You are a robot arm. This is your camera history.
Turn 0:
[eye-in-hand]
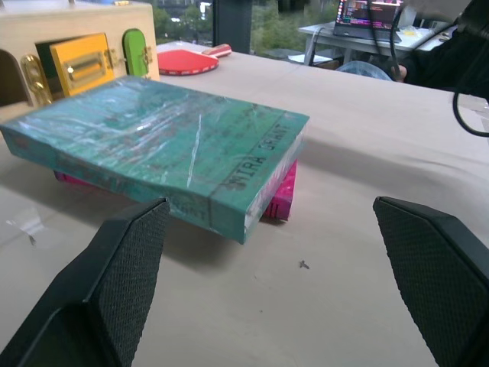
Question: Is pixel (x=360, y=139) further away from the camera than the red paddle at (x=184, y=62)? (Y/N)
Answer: N.

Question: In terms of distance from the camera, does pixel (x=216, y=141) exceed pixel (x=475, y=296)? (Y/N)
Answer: Y.

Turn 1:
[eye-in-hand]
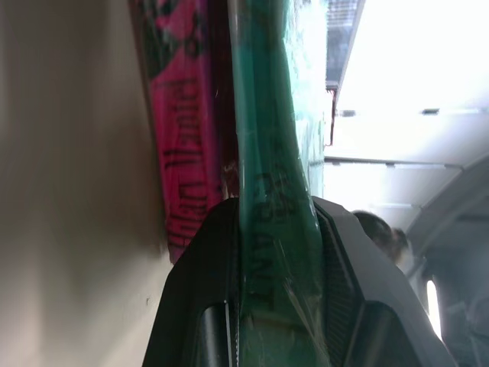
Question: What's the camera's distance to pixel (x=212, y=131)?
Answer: 0.089 m.

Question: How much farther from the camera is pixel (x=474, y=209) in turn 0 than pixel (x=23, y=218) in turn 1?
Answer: 0.222 m.

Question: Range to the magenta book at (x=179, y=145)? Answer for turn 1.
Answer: 0.094 m.

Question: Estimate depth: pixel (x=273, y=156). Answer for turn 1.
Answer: 0.069 m.

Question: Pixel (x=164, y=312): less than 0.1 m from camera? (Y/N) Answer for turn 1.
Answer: Y.

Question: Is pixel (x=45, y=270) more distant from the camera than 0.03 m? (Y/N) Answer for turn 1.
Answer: Y.

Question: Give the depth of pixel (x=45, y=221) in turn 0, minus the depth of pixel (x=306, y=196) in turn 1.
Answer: 0.168 m.

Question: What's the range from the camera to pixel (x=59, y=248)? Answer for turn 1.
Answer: 0.076 m.

